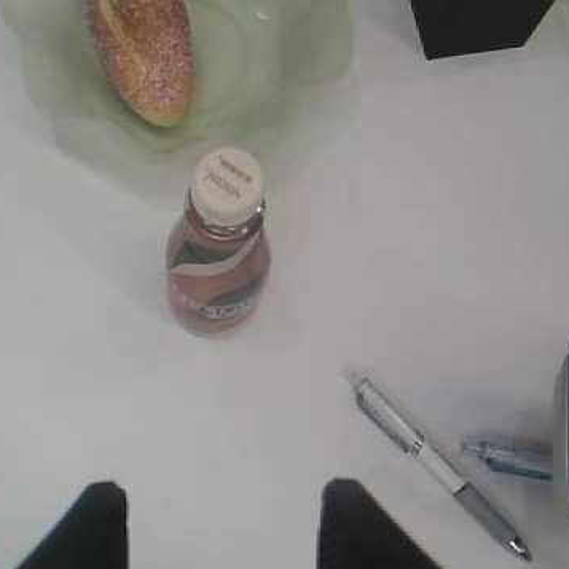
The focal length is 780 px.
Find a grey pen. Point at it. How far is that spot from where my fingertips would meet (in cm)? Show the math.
Where the fingertips would meet: pixel (224, 537), depth: about 12.0 cm
Grey pen: pixel (373, 404), depth: about 47.3 cm
Ahead = object depth - fingertip depth = 47.3 - 12.0 = 35.3 cm
Right of the fingertips: about 9.7 cm
Down from the fingertips: about 1.2 cm
Distance = sqrt(ahead^2 + right^2 + down^2) = sqrt(35.3^2 + 9.7^2 + 1.2^2) = 36.6 cm
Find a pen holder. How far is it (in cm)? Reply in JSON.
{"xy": [466, 13], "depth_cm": 50.5}
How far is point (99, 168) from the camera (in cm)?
51.4
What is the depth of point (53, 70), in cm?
48.9
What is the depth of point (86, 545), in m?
0.096
